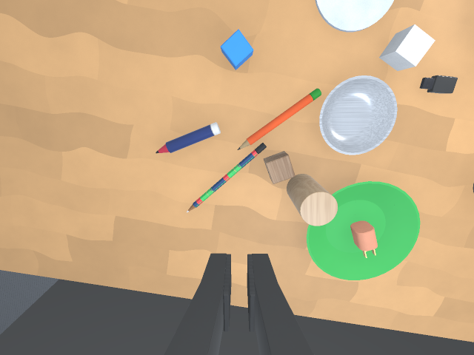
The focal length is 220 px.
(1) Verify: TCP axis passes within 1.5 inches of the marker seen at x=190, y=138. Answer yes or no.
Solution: no
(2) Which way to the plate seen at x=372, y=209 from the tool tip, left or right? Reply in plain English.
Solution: To grasp the plate seen at x=372, y=209, the jaws have to slide right.
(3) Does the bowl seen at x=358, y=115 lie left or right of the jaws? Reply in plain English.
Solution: In the photo, the bowl seen at x=358, y=115 is found to the right of the gripper.
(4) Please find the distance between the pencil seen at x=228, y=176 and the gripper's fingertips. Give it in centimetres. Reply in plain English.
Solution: The gap between the jaw tips and the pencil seen at x=228, y=176 is about 18.0 centimetres.
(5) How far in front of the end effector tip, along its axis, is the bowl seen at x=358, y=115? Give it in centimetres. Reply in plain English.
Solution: The gripper's remaining advance to be level with the bowl seen at x=358, y=115 is 18.2 centimetres.
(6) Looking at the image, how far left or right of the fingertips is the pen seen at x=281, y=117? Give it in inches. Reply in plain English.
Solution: Measured sideways from the fingers, the position of the pen seen at x=281, y=117 is 2.1 inches to the right.
